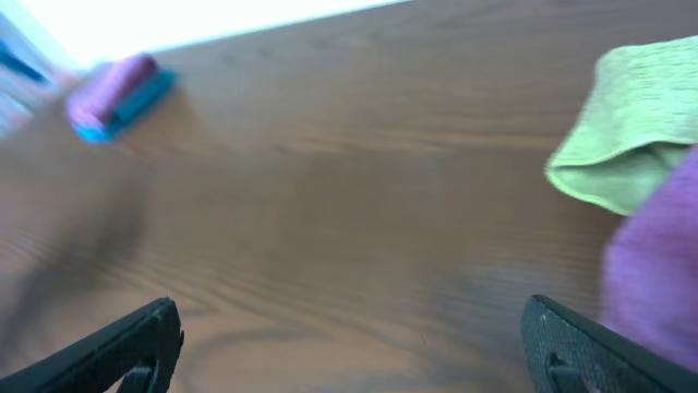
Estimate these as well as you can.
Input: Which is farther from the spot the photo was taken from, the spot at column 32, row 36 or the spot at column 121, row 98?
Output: the spot at column 32, row 36
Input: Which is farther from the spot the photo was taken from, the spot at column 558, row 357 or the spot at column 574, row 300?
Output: the spot at column 574, row 300
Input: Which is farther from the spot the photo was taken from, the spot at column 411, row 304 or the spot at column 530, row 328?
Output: the spot at column 411, row 304
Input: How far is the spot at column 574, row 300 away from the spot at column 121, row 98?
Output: ~63.3 centimetres
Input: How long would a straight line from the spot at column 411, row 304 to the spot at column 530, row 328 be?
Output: ~14.8 centimetres
